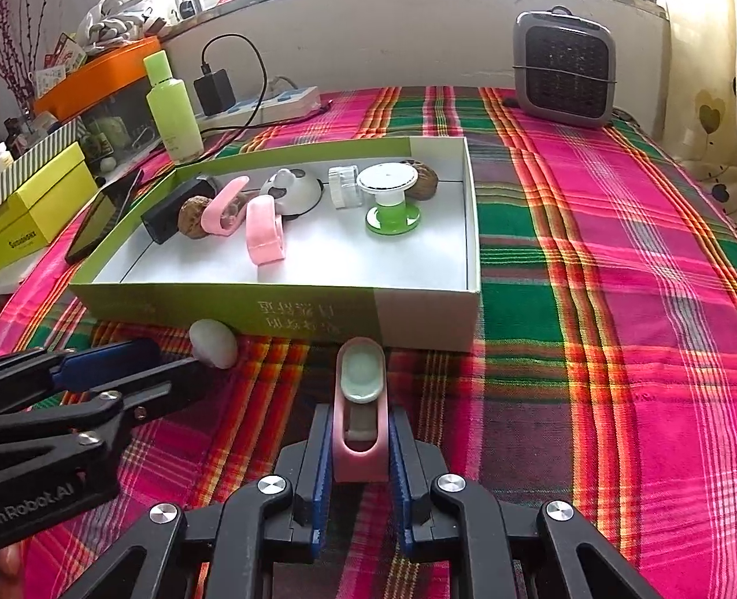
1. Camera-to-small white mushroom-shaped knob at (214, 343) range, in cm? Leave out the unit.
14.2
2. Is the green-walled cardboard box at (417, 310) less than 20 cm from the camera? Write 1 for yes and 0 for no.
1
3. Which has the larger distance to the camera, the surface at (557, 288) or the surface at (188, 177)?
surface at (188, 177)
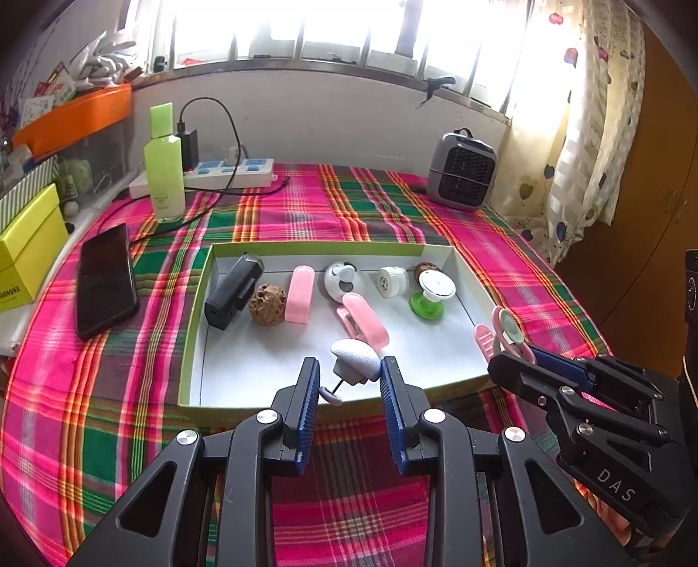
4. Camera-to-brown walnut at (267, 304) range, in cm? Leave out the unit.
18.5
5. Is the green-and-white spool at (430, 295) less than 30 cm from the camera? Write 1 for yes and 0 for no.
1
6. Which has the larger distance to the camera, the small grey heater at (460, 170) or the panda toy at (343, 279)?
small grey heater
